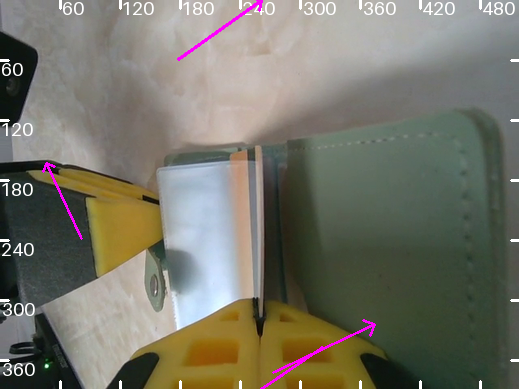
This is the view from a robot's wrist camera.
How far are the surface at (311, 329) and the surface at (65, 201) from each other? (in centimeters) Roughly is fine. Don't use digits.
Eleven centimetres.
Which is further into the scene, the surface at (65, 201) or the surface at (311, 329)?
The surface at (65, 201).
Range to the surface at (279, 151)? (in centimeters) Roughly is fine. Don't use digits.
Eleven centimetres.
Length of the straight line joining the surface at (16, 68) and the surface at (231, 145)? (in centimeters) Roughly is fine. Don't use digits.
Twelve centimetres.
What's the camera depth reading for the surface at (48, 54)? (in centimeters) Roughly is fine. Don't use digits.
Thirty centimetres.
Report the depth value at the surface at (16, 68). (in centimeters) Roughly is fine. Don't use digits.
Fifteen centimetres.
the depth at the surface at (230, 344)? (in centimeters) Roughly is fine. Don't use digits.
Seven centimetres.
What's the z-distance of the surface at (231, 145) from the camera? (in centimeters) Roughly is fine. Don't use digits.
Fourteen centimetres.
